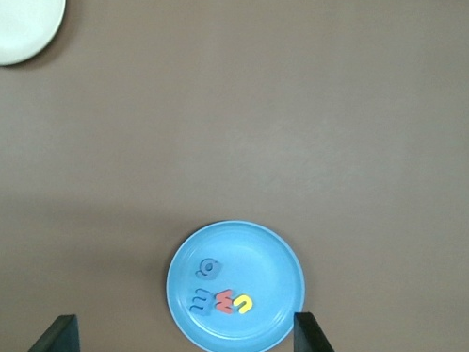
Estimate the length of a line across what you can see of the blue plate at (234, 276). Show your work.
Actual span ≈ 19.7 cm
Edges: (204, 349), (265, 228)
Span in the image = √((265 − 204)² + (349 − 228)²) = 136 px
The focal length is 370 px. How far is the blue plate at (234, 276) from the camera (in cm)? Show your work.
Distance = focal length × actual span ÷ span in the image = 370 × 19.7 ÷ 136 = 53.6 cm
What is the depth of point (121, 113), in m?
0.553
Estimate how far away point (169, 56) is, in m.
0.550
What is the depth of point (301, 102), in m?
0.539
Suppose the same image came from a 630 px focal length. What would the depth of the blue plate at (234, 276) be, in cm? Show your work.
Distance = focal length × actual span ÷ span in the image = 630 × 19.7 ÷ 136 = 91.3 cm
